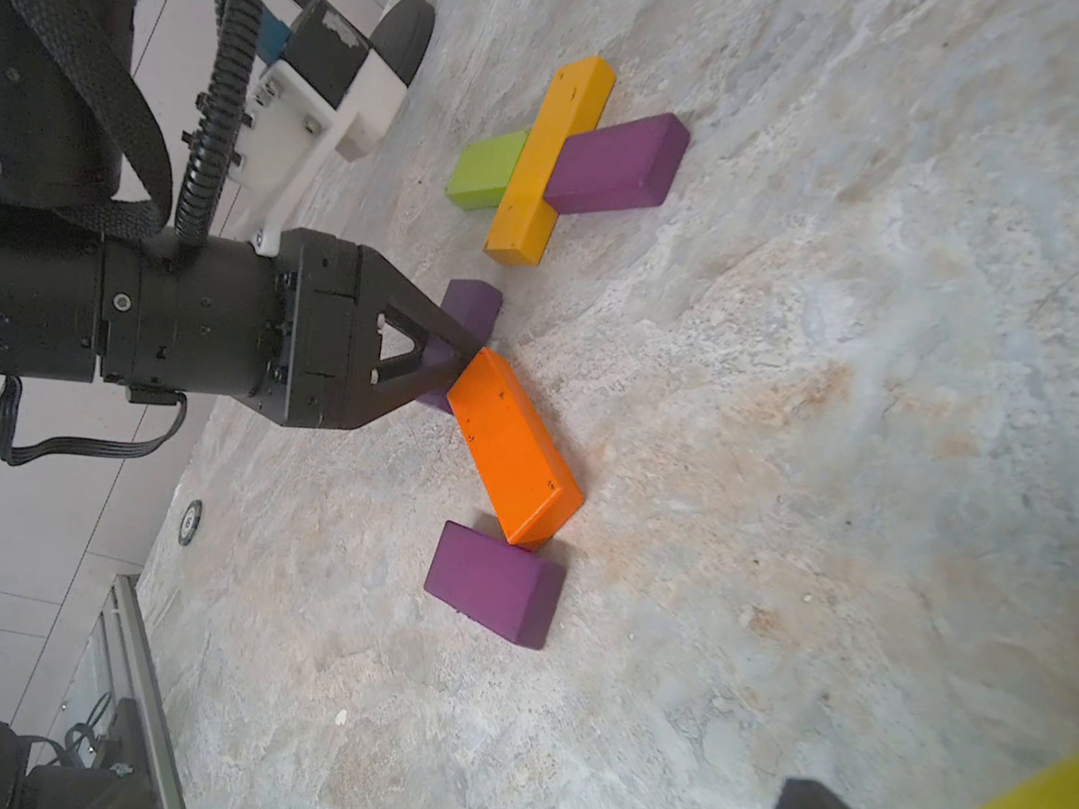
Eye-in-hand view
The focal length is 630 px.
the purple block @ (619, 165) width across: 33 millimeters.
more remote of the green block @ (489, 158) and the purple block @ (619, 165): The green block.
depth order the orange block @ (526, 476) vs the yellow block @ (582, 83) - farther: The yellow block.
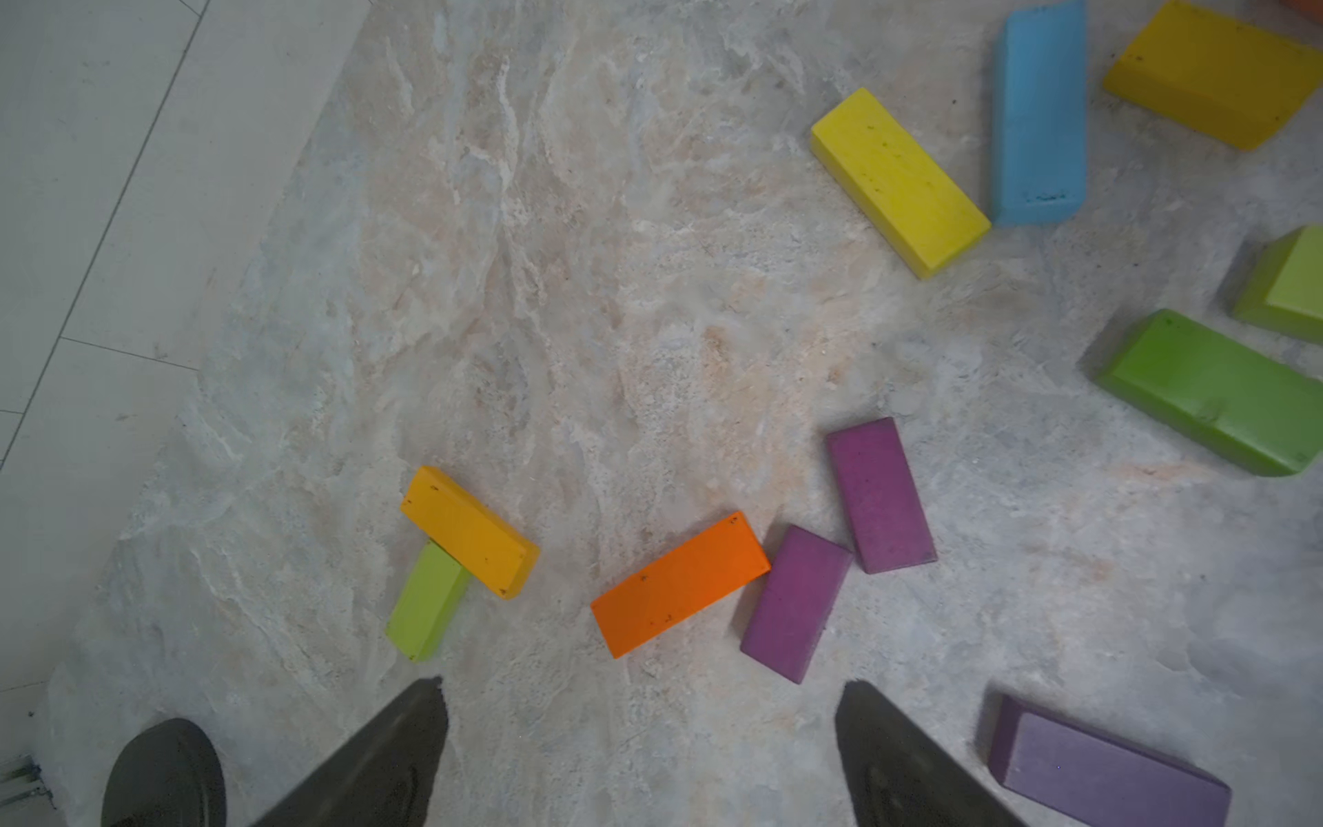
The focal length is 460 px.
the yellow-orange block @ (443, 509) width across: 33 millimeters.
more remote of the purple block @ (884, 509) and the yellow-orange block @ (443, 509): The yellow-orange block.
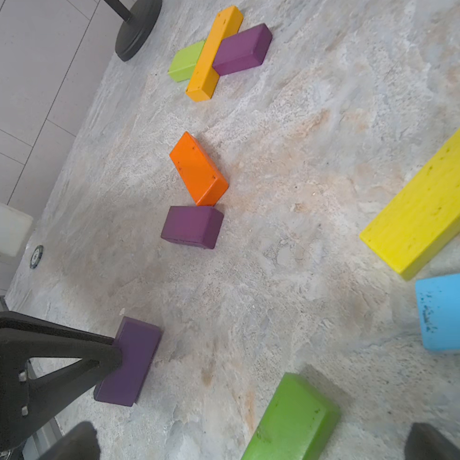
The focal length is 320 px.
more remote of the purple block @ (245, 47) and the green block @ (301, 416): The purple block.
